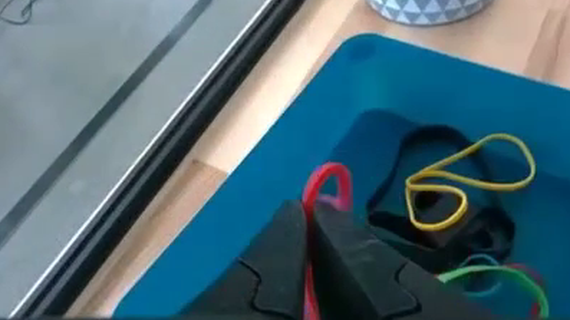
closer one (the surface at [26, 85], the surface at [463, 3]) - The surface at [463, 3].
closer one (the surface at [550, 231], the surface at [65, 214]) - The surface at [550, 231].
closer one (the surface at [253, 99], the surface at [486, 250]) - The surface at [486, 250].
